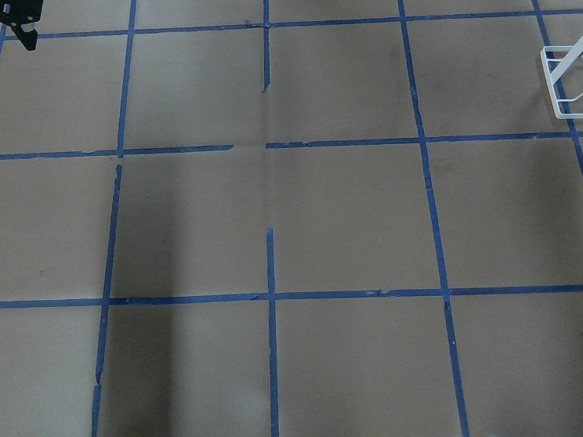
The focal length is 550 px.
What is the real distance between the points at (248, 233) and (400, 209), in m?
0.232
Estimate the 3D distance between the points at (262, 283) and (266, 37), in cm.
43.2
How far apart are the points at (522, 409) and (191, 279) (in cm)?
47.3
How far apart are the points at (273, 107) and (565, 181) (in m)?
0.464
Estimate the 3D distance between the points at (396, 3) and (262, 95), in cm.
30.4
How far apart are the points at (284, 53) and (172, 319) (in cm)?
47.9
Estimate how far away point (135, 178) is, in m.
0.871
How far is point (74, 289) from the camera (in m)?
0.801
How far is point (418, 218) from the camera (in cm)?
82.1
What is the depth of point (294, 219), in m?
0.831
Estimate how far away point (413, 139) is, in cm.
87.3
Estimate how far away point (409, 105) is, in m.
0.900
